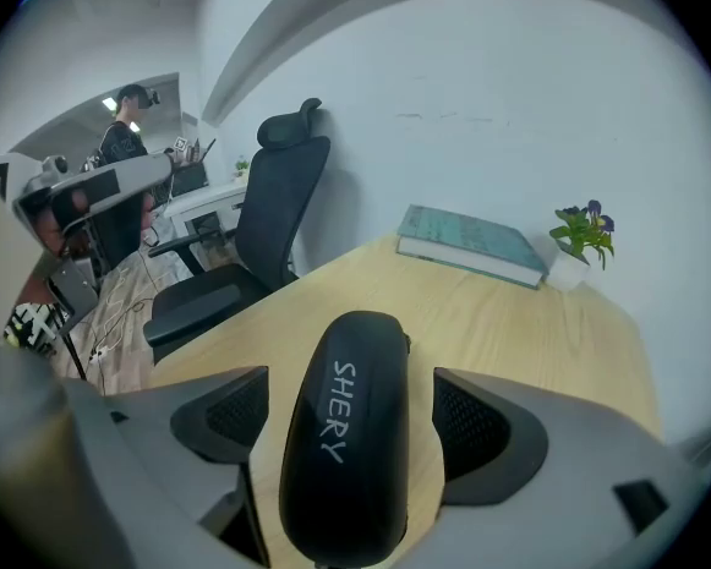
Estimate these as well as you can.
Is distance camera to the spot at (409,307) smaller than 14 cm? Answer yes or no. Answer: no
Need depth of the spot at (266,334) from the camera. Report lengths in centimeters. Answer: ~17.1 cm
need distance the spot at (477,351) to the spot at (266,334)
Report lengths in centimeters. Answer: ~21.0 cm
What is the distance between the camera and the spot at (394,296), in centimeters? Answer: ~21.7 cm
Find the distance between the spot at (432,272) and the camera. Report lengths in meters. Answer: ~0.256 m
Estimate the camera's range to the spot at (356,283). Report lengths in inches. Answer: ~9.2 in
